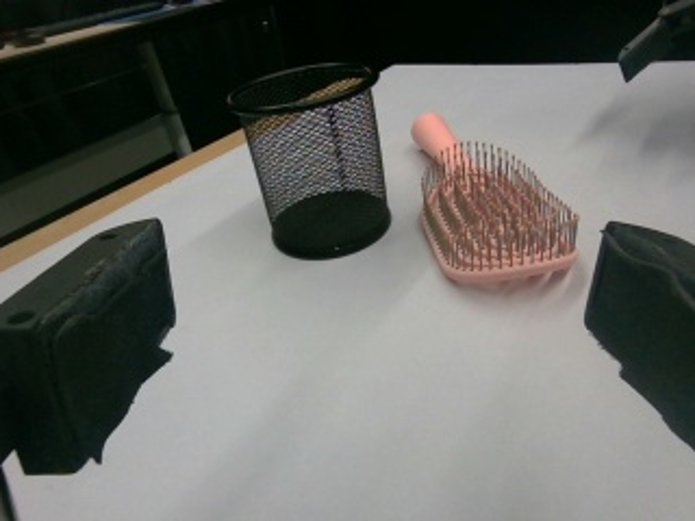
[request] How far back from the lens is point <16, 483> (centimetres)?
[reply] It's roughly 19.4 centimetres from the lens.
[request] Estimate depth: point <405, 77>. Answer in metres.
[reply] 0.643 metres, roughly.
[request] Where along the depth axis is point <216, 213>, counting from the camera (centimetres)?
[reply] I'd say 37.9 centimetres.
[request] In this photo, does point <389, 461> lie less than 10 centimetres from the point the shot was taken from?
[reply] no
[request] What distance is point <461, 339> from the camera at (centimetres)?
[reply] Depth: 22.4 centimetres.
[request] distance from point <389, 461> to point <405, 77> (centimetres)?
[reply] 57.2 centimetres or so.
